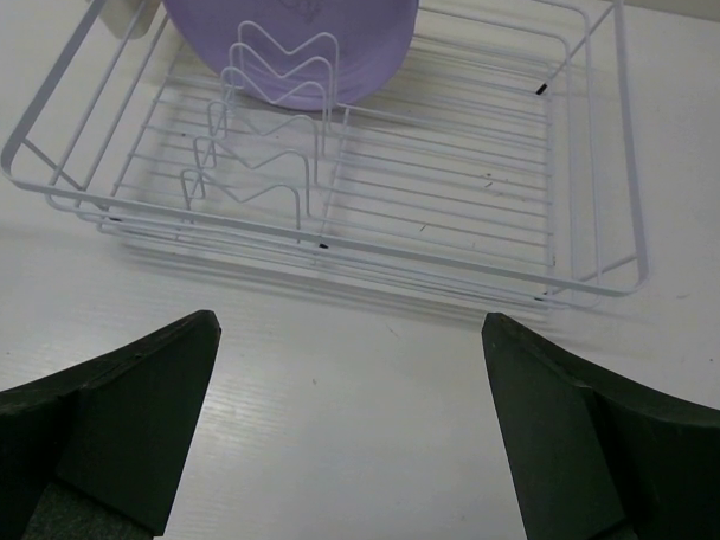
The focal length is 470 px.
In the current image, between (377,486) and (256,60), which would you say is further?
(256,60)

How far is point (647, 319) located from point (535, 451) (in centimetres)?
35.8

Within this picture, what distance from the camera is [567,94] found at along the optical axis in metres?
0.476

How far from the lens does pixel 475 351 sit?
1.215 feet

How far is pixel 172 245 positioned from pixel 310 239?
164mm

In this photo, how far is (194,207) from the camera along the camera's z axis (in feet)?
1.309

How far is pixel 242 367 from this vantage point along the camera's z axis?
35.1cm

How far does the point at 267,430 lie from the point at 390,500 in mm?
100

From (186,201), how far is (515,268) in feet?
0.941

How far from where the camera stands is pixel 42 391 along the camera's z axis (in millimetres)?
85

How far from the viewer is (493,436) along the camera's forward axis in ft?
1.137

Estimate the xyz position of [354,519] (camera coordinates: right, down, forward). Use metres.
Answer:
(-0.004, 0.171, 0.319)

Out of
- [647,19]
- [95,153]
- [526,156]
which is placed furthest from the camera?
[647,19]

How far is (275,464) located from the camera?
0.328 m

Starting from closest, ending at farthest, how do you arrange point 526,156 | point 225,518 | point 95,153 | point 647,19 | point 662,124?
point 225,518 → point 95,153 → point 526,156 → point 662,124 → point 647,19

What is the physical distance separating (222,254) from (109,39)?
266mm

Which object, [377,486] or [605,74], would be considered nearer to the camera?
[377,486]

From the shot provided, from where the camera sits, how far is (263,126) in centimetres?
43.6

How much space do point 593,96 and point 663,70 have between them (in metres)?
0.108

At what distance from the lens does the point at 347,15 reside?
1.157 ft

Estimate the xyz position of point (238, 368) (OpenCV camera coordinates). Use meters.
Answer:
(-0.091, 0.074, 0.351)

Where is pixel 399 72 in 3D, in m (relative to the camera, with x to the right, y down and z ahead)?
(0.041, -0.203, 0.474)

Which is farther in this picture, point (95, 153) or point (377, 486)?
point (95, 153)
